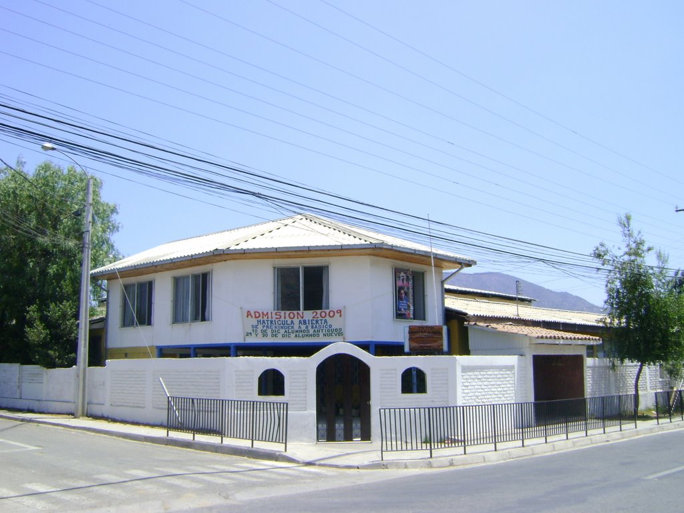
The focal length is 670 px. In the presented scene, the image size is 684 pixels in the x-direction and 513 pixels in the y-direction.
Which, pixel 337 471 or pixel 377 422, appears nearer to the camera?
pixel 337 471

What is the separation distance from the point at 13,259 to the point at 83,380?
9847mm

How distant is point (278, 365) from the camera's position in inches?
673

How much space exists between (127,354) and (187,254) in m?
6.37

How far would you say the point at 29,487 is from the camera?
1075 centimetres

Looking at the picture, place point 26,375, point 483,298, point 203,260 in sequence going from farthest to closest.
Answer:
point 483,298 > point 26,375 > point 203,260

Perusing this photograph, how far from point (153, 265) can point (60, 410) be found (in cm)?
629

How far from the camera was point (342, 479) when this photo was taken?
12219mm

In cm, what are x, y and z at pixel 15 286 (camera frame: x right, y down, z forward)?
(-1389, 129, 2861)

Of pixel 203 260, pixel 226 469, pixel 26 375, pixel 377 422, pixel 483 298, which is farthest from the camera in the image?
pixel 483 298

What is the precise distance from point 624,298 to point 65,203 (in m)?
23.5

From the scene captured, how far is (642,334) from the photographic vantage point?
77.7 ft

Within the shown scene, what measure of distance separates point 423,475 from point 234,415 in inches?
229

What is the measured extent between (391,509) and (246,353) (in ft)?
51.3

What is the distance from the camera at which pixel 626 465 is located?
42.2 ft

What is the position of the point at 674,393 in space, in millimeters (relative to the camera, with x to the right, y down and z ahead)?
(11885, 4899, 24031)

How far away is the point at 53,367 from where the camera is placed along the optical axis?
2516cm

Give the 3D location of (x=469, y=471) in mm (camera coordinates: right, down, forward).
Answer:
(2462, 4147, 12961)

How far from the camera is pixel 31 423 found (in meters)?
21.9

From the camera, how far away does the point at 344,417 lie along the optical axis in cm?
1664

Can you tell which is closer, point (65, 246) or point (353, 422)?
point (353, 422)

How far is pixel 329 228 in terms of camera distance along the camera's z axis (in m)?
22.7

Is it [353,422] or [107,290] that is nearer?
[353,422]
